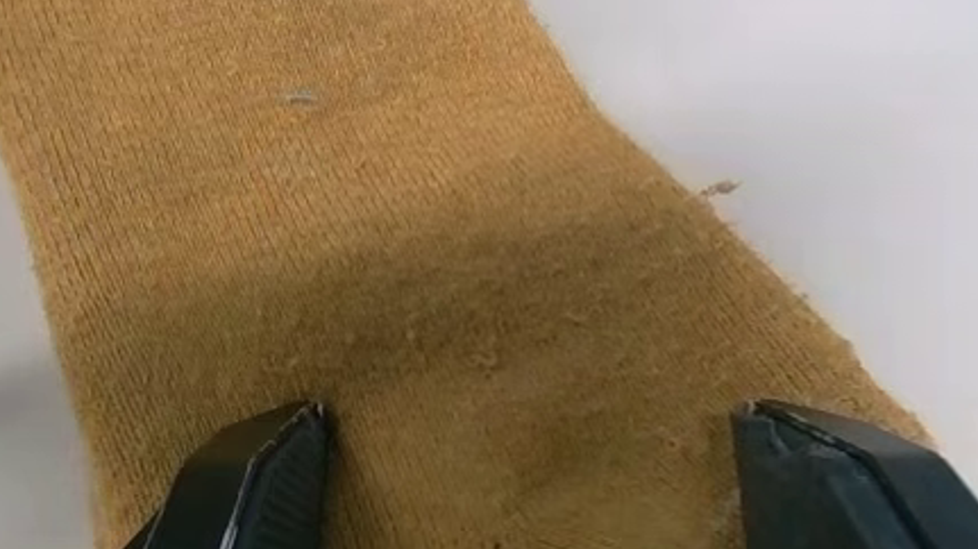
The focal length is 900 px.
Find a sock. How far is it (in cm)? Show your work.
Position in the image: (312, 166)
Opposite edges: (89, 450), (749, 251)
Apparent size = √((749 - 89)² + (450 - 251)²) = 689 px
Physical size ≈ 8.3 cm
Distance from the camera = focal length · physical size / apparent size = 900 · 8.3 / 689 = 10.8 cm
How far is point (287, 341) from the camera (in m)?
0.102
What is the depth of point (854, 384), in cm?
10.7
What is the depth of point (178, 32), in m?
0.117
